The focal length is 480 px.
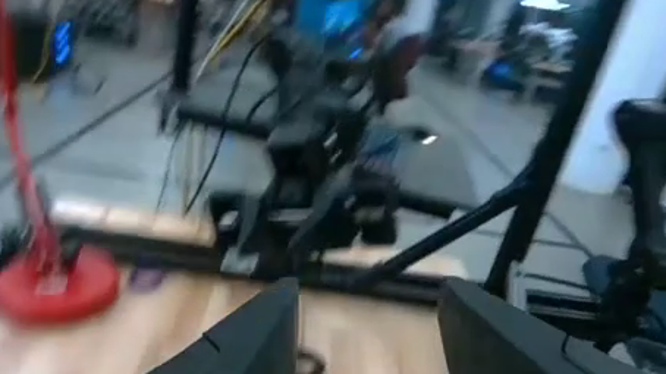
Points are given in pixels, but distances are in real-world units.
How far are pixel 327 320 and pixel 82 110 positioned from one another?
3.873 meters

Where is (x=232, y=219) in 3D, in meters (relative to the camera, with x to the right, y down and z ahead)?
(-0.103, 0.033, 0.484)

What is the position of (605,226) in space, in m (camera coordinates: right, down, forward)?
(2.049, 0.300, 3.562)

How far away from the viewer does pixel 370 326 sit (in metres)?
0.688

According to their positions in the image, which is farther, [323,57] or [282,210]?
[323,57]

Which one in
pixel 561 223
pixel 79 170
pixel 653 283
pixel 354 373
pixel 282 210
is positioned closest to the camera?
pixel 282 210

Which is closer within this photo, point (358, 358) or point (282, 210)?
point (282, 210)

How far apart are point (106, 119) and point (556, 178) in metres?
3.817

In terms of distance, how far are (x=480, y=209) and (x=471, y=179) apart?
0.522m

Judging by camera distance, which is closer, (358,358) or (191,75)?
(358,358)

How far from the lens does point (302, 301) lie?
2.346 ft

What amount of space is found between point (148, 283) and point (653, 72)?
4.326m

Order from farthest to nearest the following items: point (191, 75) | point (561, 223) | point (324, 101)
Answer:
1. point (561, 223)
2. point (191, 75)
3. point (324, 101)

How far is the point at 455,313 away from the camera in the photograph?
3.74 inches

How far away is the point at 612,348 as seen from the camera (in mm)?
811

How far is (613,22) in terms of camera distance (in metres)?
0.601

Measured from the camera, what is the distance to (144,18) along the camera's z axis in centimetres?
552.2

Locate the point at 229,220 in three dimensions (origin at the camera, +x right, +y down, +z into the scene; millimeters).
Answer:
(-106, 35, 485)

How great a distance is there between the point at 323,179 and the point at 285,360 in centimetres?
37.7

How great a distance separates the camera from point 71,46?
4.608 metres

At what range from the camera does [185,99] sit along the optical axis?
43.55 inches

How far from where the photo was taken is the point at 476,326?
0.085 meters

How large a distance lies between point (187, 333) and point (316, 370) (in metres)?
0.174
